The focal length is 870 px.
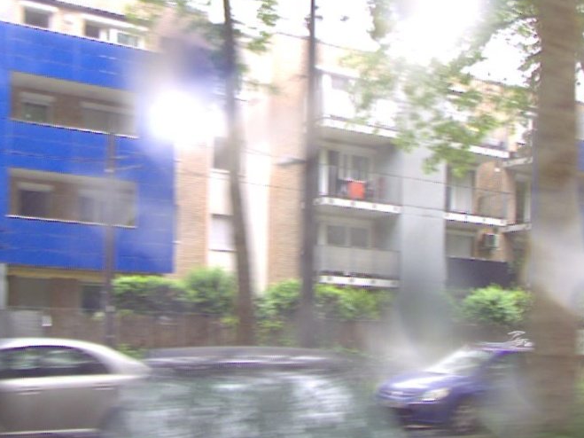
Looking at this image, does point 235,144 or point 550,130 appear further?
point 235,144

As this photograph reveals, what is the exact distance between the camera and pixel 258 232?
110ft

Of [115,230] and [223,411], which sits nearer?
[223,411]

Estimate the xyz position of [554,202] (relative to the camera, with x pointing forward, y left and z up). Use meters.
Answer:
(6.35, -1.80, 0.09)

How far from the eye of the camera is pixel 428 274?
1393 inches

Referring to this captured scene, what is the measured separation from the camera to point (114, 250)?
27.4m

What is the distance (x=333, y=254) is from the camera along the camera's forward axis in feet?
107

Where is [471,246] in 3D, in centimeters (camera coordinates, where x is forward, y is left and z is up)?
(3920, -768, -125)

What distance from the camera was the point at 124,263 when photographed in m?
24.5

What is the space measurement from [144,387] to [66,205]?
2357 cm

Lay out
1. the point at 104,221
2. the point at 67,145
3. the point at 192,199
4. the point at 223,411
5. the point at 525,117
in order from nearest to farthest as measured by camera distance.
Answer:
the point at 223,411 → the point at 525,117 → the point at 104,221 → the point at 67,145 → the point at 192,199

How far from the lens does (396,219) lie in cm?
3474

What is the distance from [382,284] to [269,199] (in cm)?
538

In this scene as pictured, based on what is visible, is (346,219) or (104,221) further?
(346,219)

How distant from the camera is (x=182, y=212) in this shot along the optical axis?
3078cm

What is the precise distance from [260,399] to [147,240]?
22.5 m

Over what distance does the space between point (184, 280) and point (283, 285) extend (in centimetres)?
365

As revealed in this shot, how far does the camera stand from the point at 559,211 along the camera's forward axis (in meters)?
6.35

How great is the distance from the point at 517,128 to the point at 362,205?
2918cm

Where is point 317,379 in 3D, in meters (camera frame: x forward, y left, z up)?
(6.21, -0.18, -1.10)

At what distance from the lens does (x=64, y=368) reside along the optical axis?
36.1 ft

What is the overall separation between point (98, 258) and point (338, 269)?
31.6ft

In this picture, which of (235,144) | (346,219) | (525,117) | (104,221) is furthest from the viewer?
(346,219)
